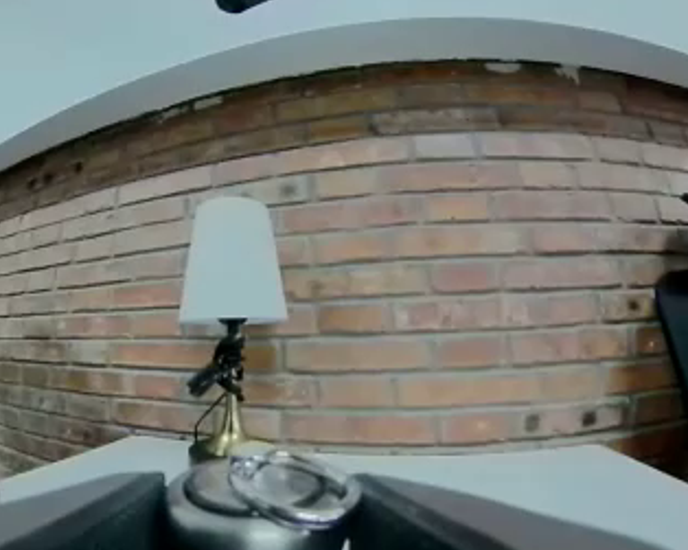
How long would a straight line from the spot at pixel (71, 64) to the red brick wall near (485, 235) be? 0.944 m
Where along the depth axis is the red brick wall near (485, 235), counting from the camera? 0.568 m
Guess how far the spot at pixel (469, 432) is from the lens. 0.501 m
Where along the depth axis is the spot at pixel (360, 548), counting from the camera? 0.092 m
